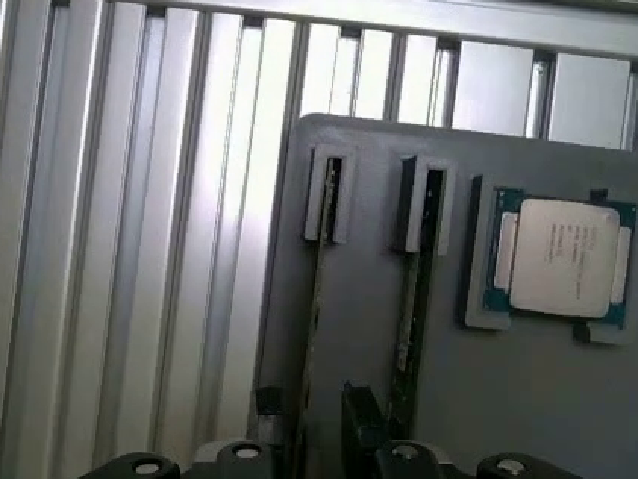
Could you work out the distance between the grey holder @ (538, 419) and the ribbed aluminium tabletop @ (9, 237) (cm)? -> 22.6
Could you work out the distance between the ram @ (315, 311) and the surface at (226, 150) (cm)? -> 7.5
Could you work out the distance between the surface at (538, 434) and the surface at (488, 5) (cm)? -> 17.6
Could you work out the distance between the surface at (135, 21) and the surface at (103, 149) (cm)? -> 5.4
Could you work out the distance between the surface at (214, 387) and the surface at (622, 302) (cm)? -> 16.1
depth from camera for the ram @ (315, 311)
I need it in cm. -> 22.6
